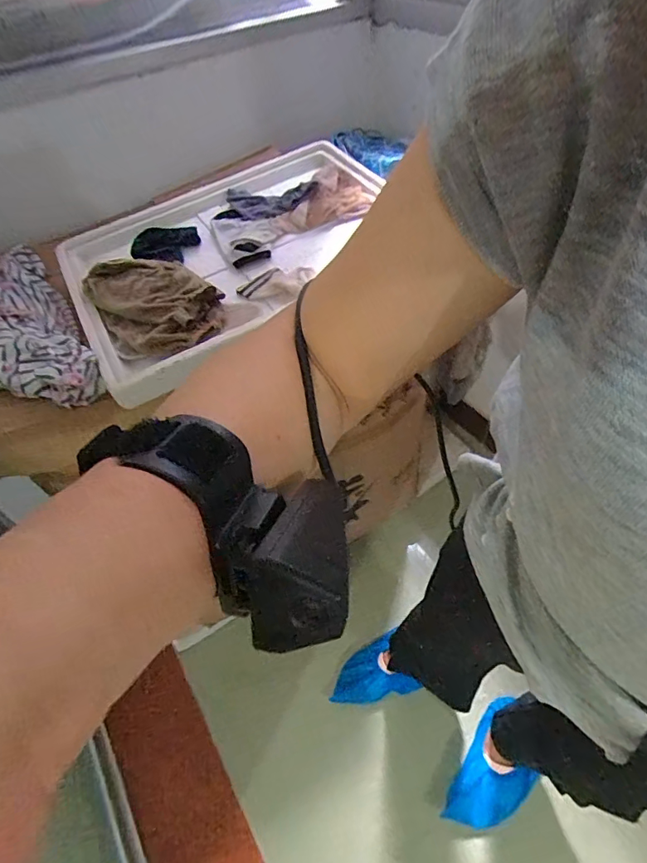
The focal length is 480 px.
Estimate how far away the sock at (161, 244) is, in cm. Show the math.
Endpoints: (131, 246), (200, 244)
True size: about 12.8 cm
Apparent size = sqrt((200 - 131)^2 + (246 - 244)^2) = 69 px
Depth = focal length * true size / apparent size = 480 * 12.8 / 69 = 89.0 cm
